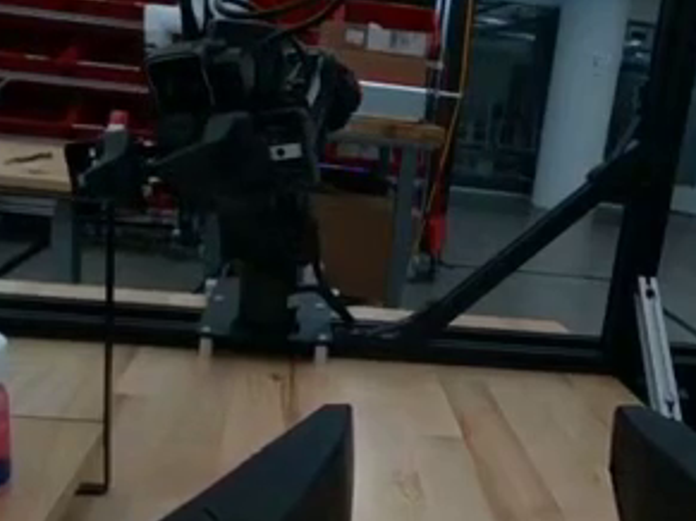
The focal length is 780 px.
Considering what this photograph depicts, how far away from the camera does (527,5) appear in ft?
15.73

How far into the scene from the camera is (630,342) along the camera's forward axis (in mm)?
767

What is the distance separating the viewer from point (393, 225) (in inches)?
106.15

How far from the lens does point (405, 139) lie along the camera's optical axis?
2.45 meters

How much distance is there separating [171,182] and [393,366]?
0.31 metres

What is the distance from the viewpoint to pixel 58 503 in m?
0.40

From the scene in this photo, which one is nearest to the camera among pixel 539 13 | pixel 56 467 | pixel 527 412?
pixel 56 467

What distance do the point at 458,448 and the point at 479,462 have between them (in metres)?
0.03

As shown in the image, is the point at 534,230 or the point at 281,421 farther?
the point at 534,230

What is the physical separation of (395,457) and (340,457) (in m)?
0.49

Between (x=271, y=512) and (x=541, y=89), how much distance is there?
5.07m

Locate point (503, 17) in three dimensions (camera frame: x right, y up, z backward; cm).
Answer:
(97.0, 149.4, -480.6)

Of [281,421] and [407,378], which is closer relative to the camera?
[281,421]

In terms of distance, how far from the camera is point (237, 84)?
571mm

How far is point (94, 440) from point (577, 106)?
481.2cm

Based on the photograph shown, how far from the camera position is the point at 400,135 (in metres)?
2.44

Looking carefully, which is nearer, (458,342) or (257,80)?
(257,80)

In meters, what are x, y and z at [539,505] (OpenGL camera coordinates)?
(0.131, -0.168, -0.510)

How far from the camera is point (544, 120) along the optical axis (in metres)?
4.90

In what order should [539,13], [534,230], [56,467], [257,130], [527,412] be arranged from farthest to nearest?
[539,13]
[534,230]
[527,412]
[257,130]
[56,467]

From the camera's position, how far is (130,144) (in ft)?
1.80

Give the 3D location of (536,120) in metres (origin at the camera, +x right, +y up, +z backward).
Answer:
(1.208, 0.885, -4.887)

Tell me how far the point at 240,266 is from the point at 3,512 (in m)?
0.39
